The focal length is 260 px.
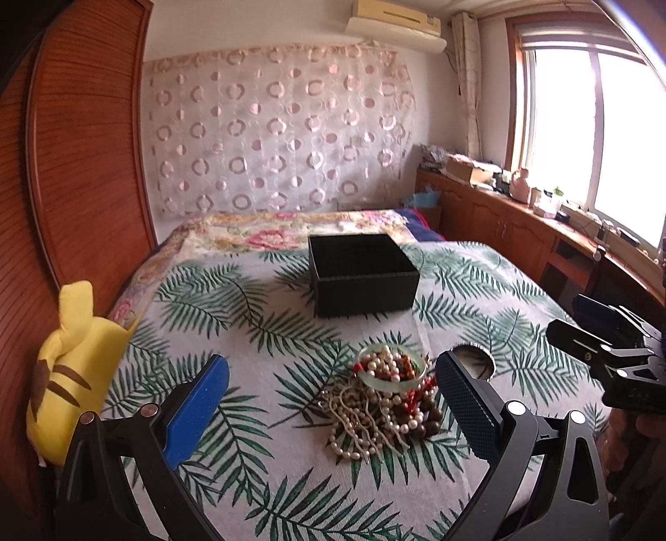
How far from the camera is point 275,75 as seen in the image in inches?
59.08

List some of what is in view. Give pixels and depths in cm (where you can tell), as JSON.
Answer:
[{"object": "pale green bangle", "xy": [391, 365]}, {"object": "black box", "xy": [362, 274]}, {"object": "leaf-print bedspread", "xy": [266, 479], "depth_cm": 15.3}, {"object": "yellow plush toy", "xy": [67, 363]}]

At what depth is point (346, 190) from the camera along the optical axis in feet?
7.152

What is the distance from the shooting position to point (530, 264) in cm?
115.1

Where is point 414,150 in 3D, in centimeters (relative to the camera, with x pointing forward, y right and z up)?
(207.4, 76.6, 123.7)

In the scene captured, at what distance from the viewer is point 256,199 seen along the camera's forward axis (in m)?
2.053

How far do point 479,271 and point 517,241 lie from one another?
117.5cm

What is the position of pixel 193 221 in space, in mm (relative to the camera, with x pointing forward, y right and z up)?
(1285, -797, 357)

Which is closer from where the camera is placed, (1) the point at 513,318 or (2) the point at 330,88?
(1) the point at 513,318

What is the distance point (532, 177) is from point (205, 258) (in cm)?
193.3

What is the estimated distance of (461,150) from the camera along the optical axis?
1887mm

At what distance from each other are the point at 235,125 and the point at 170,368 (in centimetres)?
206.8

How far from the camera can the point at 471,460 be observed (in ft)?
0.522

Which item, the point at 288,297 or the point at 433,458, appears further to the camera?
the point at 288,297

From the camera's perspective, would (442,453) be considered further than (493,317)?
No

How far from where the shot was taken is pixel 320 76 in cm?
158.0

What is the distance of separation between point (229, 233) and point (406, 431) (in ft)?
4.280

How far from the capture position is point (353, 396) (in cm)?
22.0
